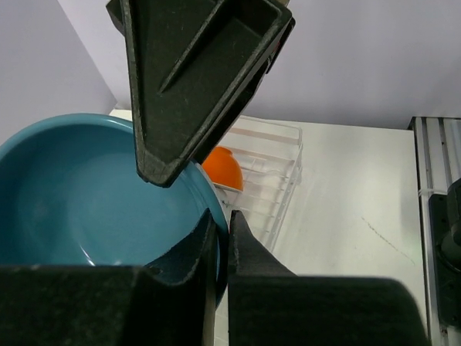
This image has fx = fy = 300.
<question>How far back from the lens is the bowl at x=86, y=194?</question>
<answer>17 centimetres.</answer>
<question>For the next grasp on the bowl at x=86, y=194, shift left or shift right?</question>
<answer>Left.</answer>
